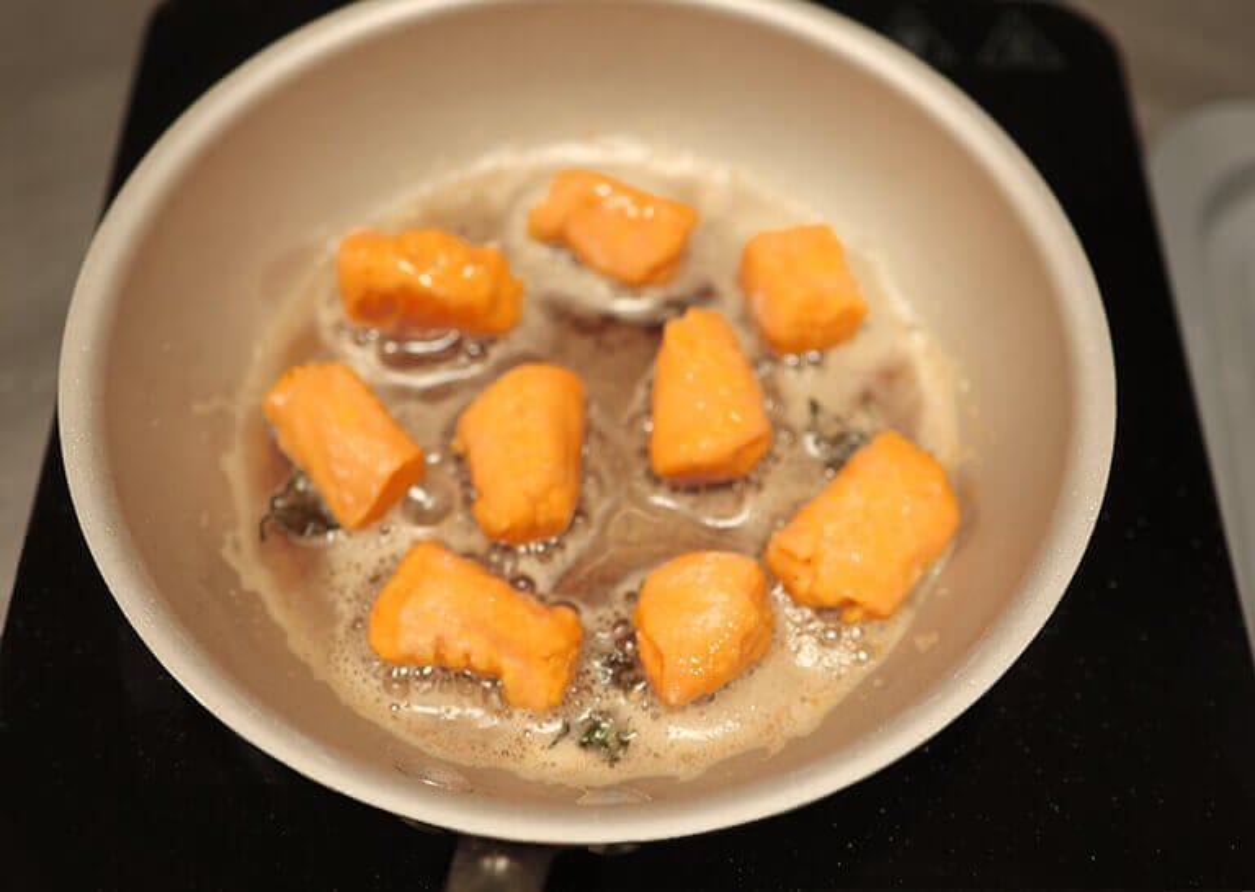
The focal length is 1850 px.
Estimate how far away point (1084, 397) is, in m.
0.434
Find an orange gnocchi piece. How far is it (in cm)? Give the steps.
Position in the image: (474, 626)
Opposite edges: (383, 588), (574, 667)
Apparent span = √((574 − 383)² + (667 − 588)²) = 207 px
Actual span ≈ 4.8 cm
Distance from the camera = focal length × actual span ÷ apparent span = 1850 × 4.8 ÷ 207 = 42.9 cm
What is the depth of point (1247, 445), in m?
0.518
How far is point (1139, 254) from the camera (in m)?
0.520
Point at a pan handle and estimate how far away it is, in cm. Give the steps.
Position in the image: (499, 866)
Opposite edges: (450, 868), (551, 863)
Apparent span = √((551 − 450)² + (868 − 863)²) = 101 px
Actual span ≈ 2.1 cm
Distance from the camera = focal length × actual span ÷ apparent span = 1850 × 2.1 ÷ 101 = 38.5 cm
